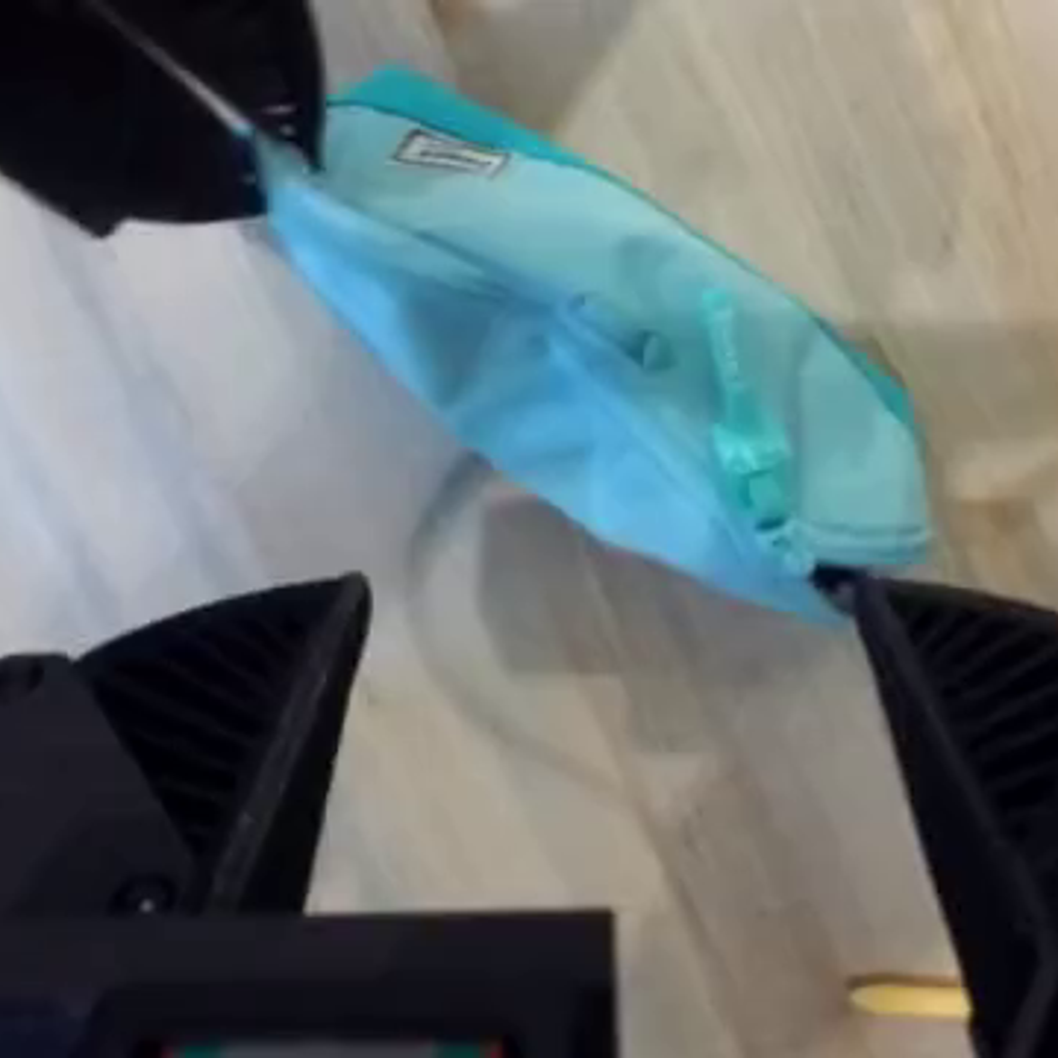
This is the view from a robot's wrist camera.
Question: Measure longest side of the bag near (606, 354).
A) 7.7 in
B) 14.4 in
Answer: A)

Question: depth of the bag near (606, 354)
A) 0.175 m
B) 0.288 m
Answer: B)

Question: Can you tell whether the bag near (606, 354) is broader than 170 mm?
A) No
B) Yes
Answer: A)

